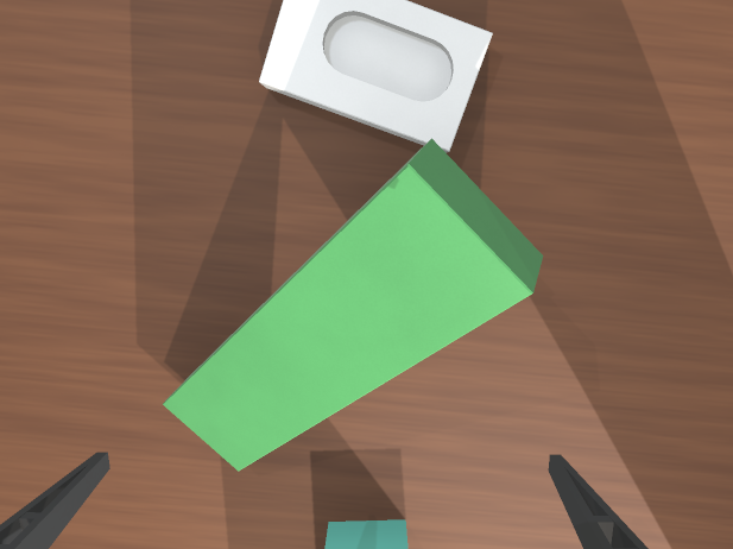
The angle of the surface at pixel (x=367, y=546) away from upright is 0 degrees.
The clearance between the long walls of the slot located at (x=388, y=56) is 0.027 m.
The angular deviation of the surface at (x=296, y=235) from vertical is 90 degrees.
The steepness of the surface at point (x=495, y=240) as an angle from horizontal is 58 degrees.
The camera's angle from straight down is 10 degrees.
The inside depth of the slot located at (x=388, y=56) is 0.007 m.
